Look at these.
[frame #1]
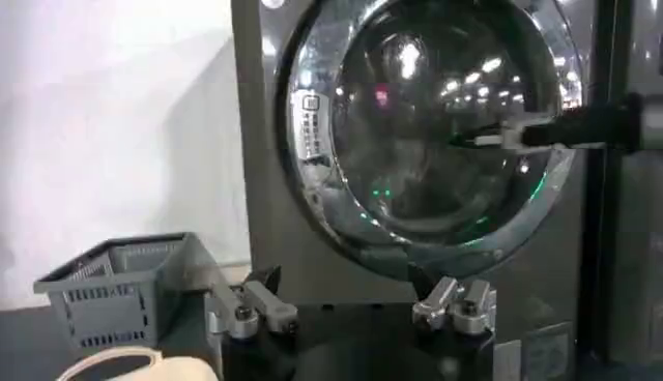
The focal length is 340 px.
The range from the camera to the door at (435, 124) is 23.1 inches.
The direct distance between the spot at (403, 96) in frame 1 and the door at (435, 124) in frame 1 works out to 3.0 inches.
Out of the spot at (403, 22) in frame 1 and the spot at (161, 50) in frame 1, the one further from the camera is the spot at (161, 50) in frame 1.
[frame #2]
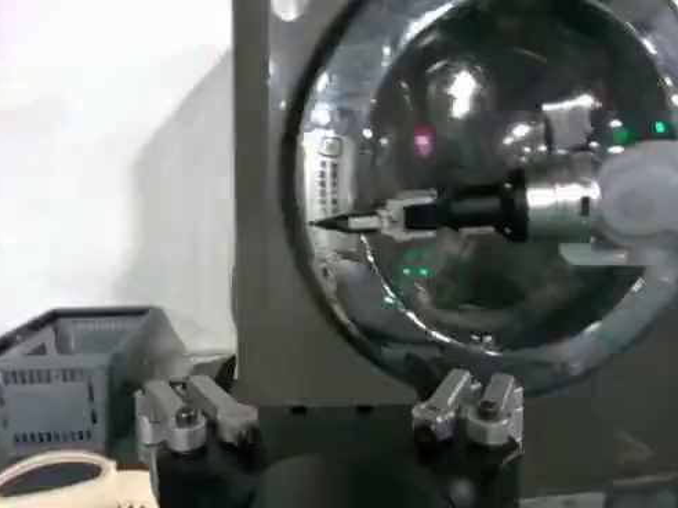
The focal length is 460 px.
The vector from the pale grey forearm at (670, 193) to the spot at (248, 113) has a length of 16.0 inches.
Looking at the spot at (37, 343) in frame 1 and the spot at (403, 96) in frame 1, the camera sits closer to the spot at (403, 96) in frame 1.
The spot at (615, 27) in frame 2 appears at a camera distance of 21.5 inches.
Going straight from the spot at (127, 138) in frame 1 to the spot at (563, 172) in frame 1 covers 43.3 inches.
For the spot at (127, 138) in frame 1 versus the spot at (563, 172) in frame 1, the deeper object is the spot at (127, 138) in frame 1.
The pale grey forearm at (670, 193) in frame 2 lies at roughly 14.4 inches from the camera.
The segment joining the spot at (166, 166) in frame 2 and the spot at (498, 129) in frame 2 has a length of 30.0 inches.
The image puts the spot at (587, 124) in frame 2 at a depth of 23.1 inches.
